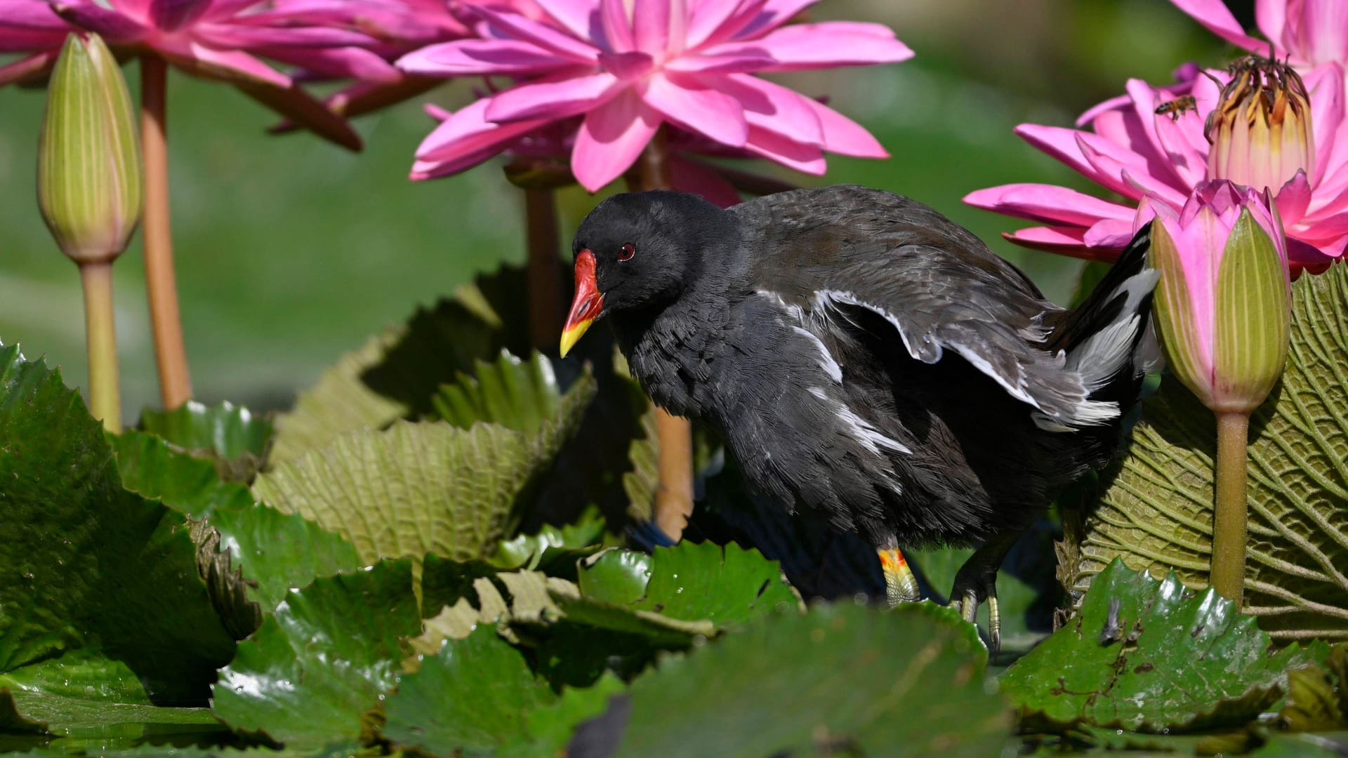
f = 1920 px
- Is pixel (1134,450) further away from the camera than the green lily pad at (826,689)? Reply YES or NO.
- YES
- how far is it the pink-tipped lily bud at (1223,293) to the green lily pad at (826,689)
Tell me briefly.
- Best guess: 20.9 cm.
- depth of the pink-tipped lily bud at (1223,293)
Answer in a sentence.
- It's 68.0 cm away.
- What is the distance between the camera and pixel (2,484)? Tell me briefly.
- Depth: 72.5 cm.
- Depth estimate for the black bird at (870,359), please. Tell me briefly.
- Roughly 77.6 cm from the viewpoint.
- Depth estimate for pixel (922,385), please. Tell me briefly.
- About 76.9 cm.
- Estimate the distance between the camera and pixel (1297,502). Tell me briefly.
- 73.0 cm or so.
